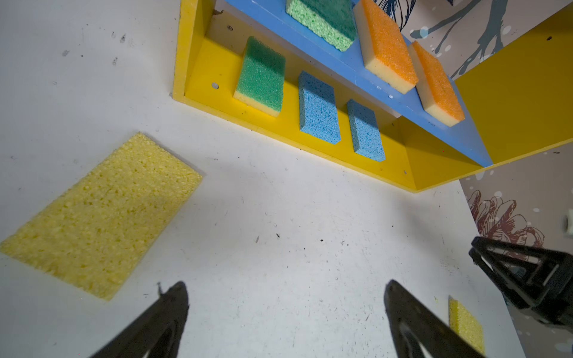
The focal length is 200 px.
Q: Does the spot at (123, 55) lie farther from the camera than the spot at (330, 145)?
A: No.
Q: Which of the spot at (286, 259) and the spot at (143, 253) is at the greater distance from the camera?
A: Checking the spot at (286, 259) against the spot at (143, 253), the farther from the camera turns out to be the spot at (286, 259).
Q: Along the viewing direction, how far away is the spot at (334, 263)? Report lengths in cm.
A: In this image, the depth of the spot at (334, 263) is roughly 28.4 centimetres.
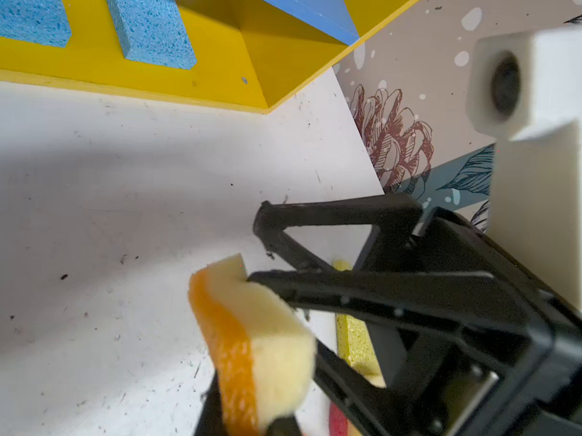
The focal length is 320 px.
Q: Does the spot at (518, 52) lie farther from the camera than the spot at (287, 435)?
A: Yes.
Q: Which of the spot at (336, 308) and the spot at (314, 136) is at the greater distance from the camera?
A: Checking the spot at (336, 308) against the spot at (314, 136), the farther from the camera turns out to be the spot at (314, 136).
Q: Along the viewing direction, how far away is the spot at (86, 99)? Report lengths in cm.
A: In this image, the depth of the spot at (86, 99) is roughly 23.3 centimetres.
